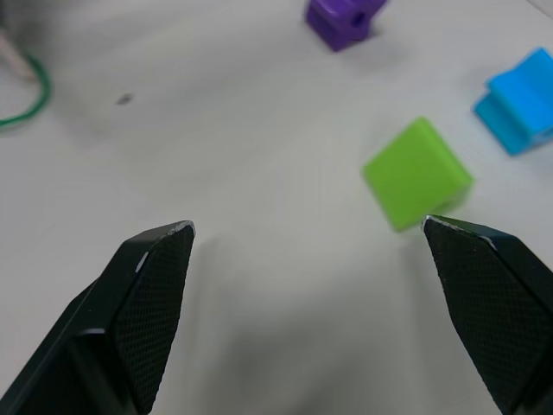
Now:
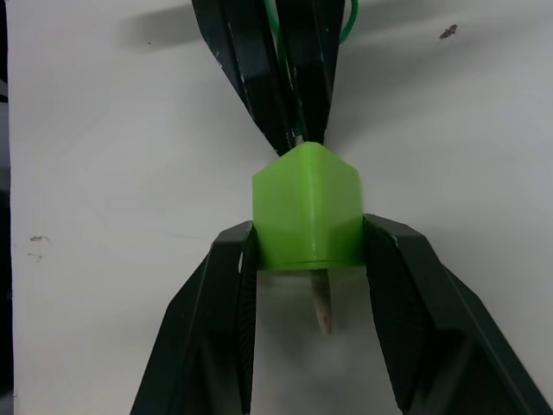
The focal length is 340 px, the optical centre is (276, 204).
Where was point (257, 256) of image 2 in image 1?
on the gripper
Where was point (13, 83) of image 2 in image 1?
out of view
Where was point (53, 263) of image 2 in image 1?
out of view
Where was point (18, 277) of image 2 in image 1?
out of view
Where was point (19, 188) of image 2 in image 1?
out of view
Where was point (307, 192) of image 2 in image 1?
out of view
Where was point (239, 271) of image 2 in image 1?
on the gripper
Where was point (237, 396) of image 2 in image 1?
on the gripper
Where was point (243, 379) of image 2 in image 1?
on the gripper
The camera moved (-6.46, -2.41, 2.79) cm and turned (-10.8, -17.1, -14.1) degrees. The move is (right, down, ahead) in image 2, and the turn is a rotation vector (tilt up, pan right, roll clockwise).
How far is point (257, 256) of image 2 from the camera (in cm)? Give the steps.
In image 1: it moves with the camera, so can't triangulate
Depth ≈ 9.2 cm
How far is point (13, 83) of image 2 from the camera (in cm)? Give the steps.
In image 1: out of view, so can't triangulate
Depth ≈ 13.2 cm
